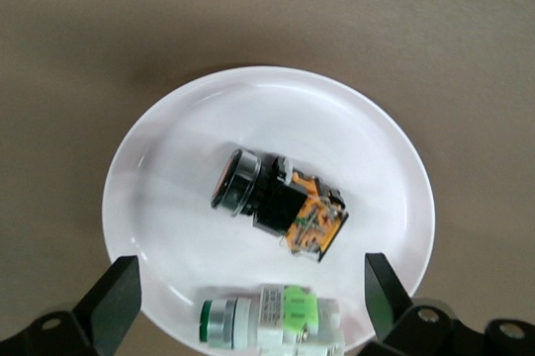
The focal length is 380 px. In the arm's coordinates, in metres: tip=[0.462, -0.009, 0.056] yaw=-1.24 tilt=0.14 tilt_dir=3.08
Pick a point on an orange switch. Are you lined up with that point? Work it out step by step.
Orange switch: pixel (275, 204)
Going straight down, the gripper lands at: (258, 223)
Offset right in the picture ≈ 0.008 m
Offset up in the picture ≈ 0.011 m
Picture right, in the arm's axes = (cos(yaw), sin(yaw)) = (cos(-1.24), sin(-1.24)) = (0.325, -0.946)
Picture up, in the arm's axes = (-sin(yaw), cos(yaw)) = (0.946, 0.325)
Move = offset right × picture right + offset up × picture up = 0.008 × (0.325, -0.946) + 0.011 × (0.946, 0.325) = (0.013, -0.004) m
Goal = tip + move = (0.462, -0.009) + (0.013, -0.004) = (0.475, -0.013) m
Length of the move = √(0.013² + (-0.004)²) = 0.014 m
Lined up (within 0.02 m)? 0.014 < 0.02, so yes
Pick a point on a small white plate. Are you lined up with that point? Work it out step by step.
Small white plate: pixel (275, 95)
Going straight down, the gripper lands at: (258, 223)
Offset right in the picture ≈ 0.008 m
Offset up in the picture ≈ 0.062 m
Picture right, in the arm's axes = (cos(yaw), sin(yaw)) = (cos(-1.24), sin(-1.24)) = (0.325, -0.946)
Picture up, in the arm's axes = (-sin(yaw), cos(yaw)) = (0.946, 0.325)
Move = offset right × picture right + offset up × picture up = 0.008 × (0.325, -0.946) + 0.062 × (0.946, 0.325) = (0.061, 0.013) m
Goal = tip + move = (0.462, -0.009) + (0.061, 0.013) = (0.523, 0.004) m
Length of the move = √(0.061² + 0.013²) = 0.062 m
Lined up (within 0.02 m)? 0.062 ≥ 0.02, so no
